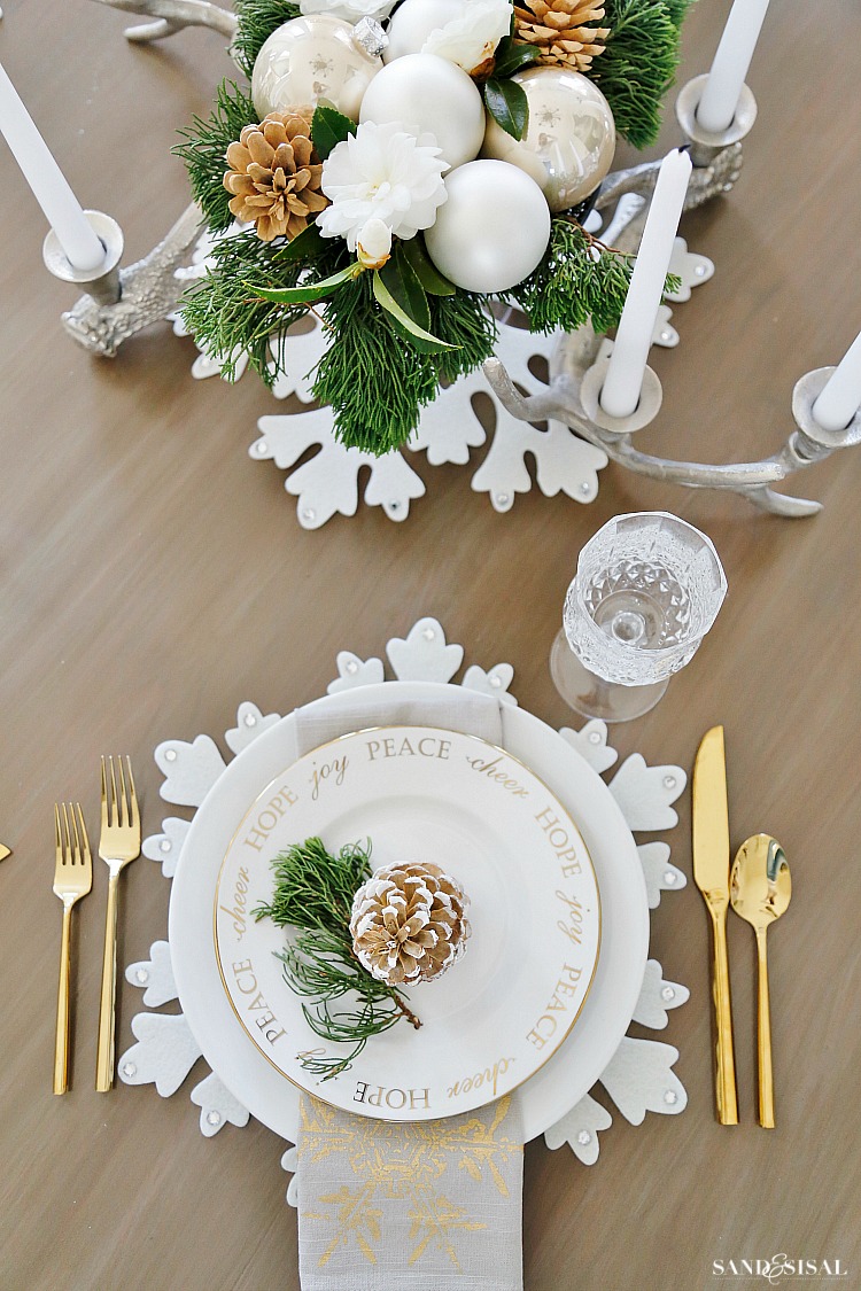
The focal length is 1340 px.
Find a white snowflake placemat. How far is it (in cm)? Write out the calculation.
Pixel: (634, 798)
Edges: (164, 876), (681, 886)
Apparent size = √((681 - 164)² + (886 - 876)²) = 517 px
Physical size ≈ 30.3 cm
Distance = focal length × physical size / apparent size = 1340 × 30.3 / 517 = 78.5 cm
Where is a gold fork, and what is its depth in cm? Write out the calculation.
Pixel: (116, 858)
Edges: (101, 1091), (122, 761)
Apparent size = √((122 - 101)² + (1091 - 761)²) = 331 px
Physical size ≈ 19.8 cm
Distance = focal length × physical size / apparent size = 1340 × 19.8 / 331 = 80.2 cm
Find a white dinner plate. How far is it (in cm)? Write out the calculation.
Pixel: (560, 783)
Edges: (169, 918), (645, 907)
Apparent size = √((645 - 169)² + (918 - 907)²) = 476 px
Physical size ≈ 27.2 cm
Distance = focal length × physical size / apparent size = 1340 × 27.2 / 476 = 76.6 cm
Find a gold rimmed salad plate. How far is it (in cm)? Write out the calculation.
Pixel: (496, 877)
Edges: (361, 733), (485, 1102)
Apparent size = √((485 - 361)² + (1102 - 733)²) = 389 px
Physical size ≈ 22.0 cm
Distance = focal length × physical size / apparent size = 1340 × 22.0 / 389 = 75.8 cm
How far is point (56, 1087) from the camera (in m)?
0.768
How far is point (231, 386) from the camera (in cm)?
86.7
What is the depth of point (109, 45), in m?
0.919
